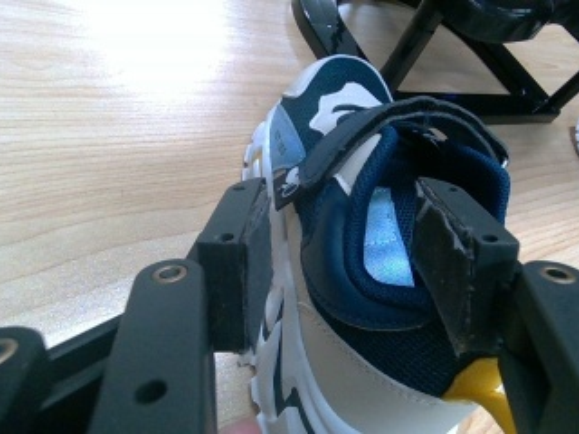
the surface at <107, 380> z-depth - 5.3 cm
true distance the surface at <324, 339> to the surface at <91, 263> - 10.5 cm
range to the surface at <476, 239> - 7.5 cm
